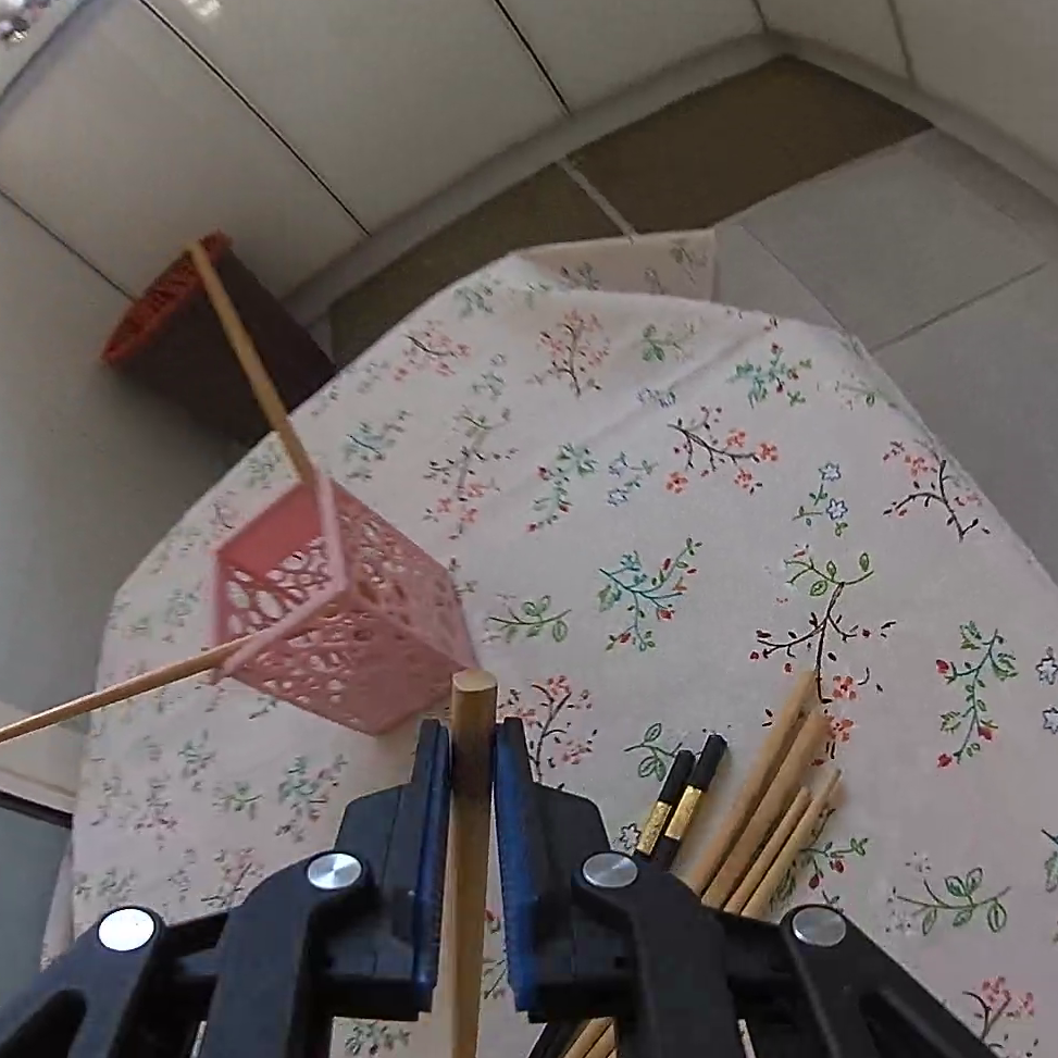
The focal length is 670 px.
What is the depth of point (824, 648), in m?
0.23
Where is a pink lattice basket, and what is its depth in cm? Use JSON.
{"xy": [353, 618], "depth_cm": 24.8}
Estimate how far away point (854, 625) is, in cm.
22.3
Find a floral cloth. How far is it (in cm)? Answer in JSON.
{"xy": [674, 500], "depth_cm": 29.1}
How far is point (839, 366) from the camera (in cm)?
27.2
